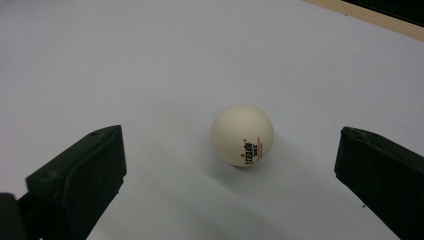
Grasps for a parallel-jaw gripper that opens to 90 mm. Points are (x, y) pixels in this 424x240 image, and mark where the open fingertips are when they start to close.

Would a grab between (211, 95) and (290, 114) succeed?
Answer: No

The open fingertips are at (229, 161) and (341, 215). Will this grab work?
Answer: No

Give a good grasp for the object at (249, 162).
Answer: [[195, 131], [283, 159]]

